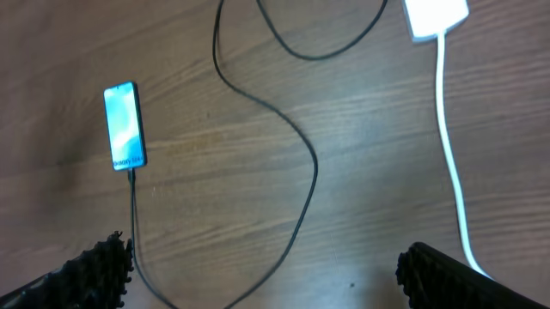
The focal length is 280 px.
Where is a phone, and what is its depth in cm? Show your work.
Position in the image: (121, 97)
Edges: (119, 84), (130, 168)
Apparent size = √((130 − 119)² + (168 − 84)²) = 85 px
Actual size ≈ 15.7 cm
Distance = focal length × actual size ÷ apparent size = 280 × 15.7 ÷ 85 = 51.7 cm
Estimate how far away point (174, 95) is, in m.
0.490
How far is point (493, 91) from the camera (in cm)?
34.5
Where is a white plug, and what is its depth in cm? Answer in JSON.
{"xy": [434, 15], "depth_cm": 34.2}
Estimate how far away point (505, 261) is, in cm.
34.3
